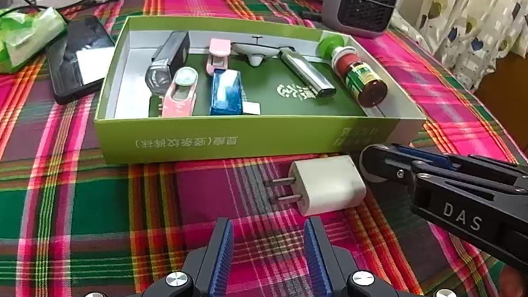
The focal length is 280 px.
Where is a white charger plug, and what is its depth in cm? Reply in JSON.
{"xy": [324, 185], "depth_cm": 15.7}
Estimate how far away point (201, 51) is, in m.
0.25
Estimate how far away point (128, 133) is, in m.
0.13
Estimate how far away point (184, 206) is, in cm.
15.2
